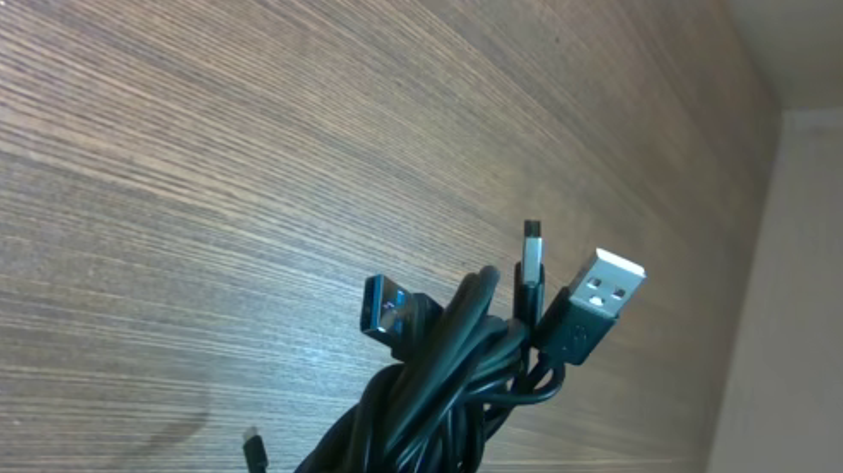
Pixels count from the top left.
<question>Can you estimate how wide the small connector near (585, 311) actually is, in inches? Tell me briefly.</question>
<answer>The small connector near (585, 311): about 0.6 in.</answer>
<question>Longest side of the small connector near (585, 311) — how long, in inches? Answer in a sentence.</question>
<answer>My estimate is 1.2 in.</answer>
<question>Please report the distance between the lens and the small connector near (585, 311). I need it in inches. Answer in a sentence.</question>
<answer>I'd estimate 5.4 in.</answer>
